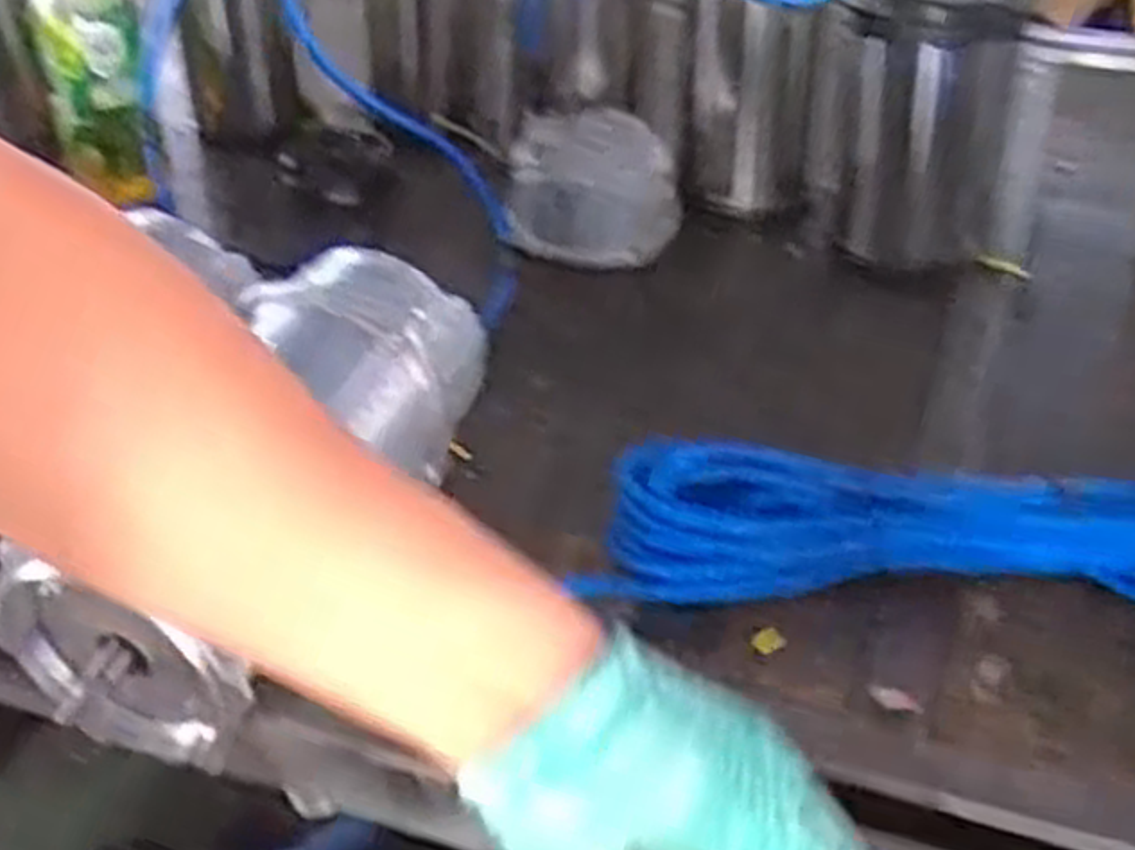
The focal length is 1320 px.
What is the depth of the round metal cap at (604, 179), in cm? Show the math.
Edges: (505, 199), (680, 199)
Physical size ~ 13.6 cm
Apparent size = 680 - 505 = 175 px
Depth = focal length * physical size / apparent size = 1320 * 13.6 / 175 = 102.6 cm
